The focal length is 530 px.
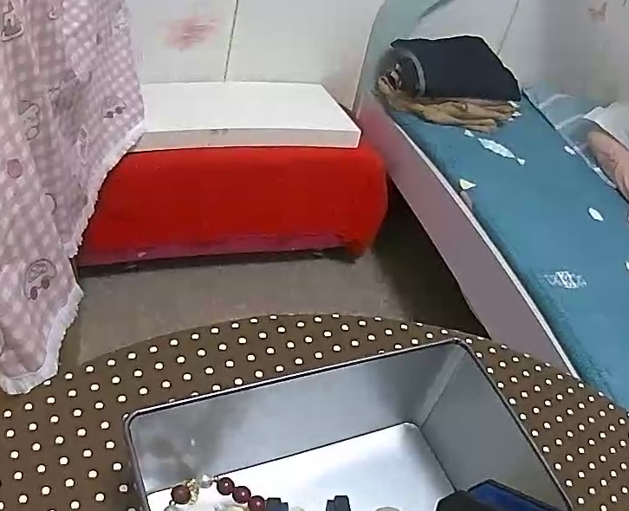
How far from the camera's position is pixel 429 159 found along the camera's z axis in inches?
48.09

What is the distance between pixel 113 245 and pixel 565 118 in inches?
53.78

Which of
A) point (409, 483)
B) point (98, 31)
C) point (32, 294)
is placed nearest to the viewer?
point (409, 483)

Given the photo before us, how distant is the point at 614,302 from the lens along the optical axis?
2.991 ft

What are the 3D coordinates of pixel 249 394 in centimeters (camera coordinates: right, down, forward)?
(-2.4, 5.0, 19.0)

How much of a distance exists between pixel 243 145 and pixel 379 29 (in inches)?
21.63

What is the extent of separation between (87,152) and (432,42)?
36.19 inches

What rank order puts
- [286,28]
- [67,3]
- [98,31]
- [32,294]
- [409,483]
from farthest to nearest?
[286,28]
[98,31]
[67,3]
[32,294]
[409,483]

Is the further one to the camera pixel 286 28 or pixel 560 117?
pixel 560 117

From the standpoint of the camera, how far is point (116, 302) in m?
1.236

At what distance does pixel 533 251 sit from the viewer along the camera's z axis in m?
0.972

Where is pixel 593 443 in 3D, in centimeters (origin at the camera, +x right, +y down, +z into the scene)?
(17.1, 10.6, 27.9)

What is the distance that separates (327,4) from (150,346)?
1310 millimetres

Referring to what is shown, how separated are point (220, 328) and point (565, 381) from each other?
220 mm

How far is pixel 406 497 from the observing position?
0.767 ft

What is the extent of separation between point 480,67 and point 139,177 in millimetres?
892

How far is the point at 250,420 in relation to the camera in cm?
20.1

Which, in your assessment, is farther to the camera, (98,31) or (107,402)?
(98,31)

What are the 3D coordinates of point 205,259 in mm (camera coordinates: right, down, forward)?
(-284, 5, 1402)

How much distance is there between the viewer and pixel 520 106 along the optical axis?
160.0 cm

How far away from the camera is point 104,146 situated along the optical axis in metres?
1.041

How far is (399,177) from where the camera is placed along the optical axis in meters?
1.340

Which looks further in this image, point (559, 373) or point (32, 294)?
point (32, 294)
